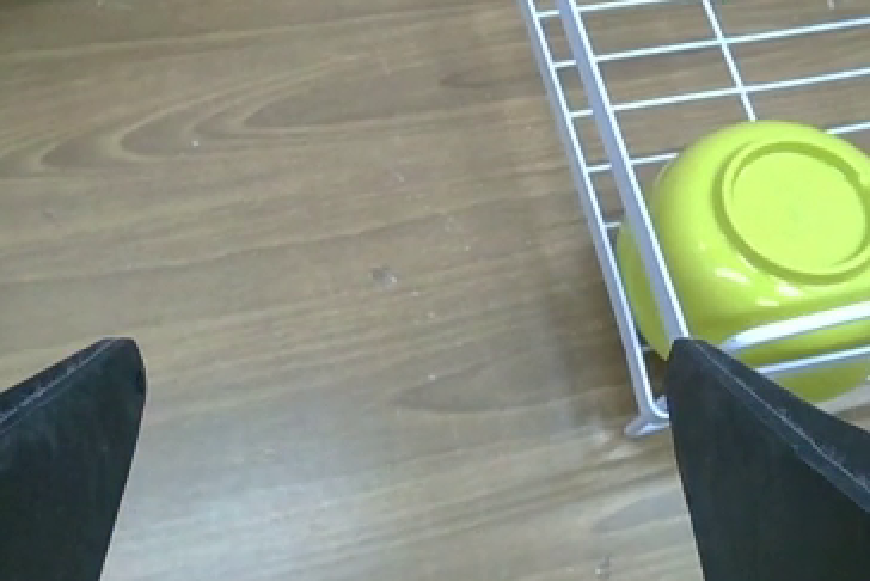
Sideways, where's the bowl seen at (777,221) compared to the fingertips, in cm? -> right: 12.4 cm
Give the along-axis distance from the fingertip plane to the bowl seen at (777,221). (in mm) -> ~134 mm
